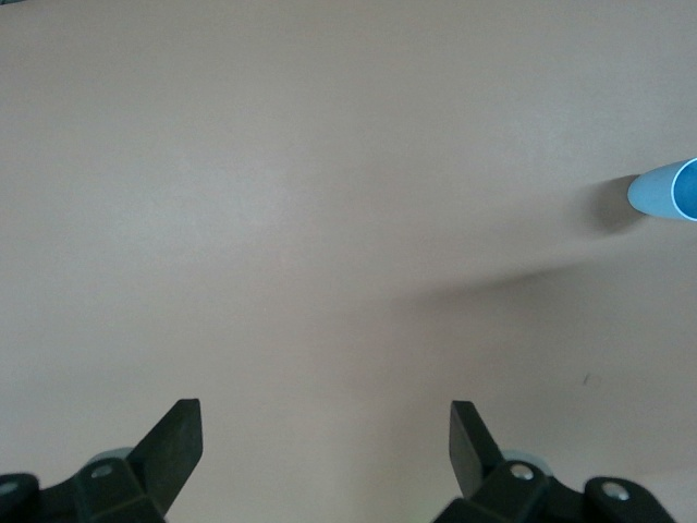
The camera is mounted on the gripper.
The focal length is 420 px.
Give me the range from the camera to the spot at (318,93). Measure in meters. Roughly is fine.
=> about 0.59 meters
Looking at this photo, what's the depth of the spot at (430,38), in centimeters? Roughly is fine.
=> about 58 centimeters
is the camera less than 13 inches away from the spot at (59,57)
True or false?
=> false
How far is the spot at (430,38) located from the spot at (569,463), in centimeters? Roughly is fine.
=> about 67 centimeters
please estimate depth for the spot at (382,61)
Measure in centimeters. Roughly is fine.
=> about 59 centimeters
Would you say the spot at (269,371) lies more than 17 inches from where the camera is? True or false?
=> true
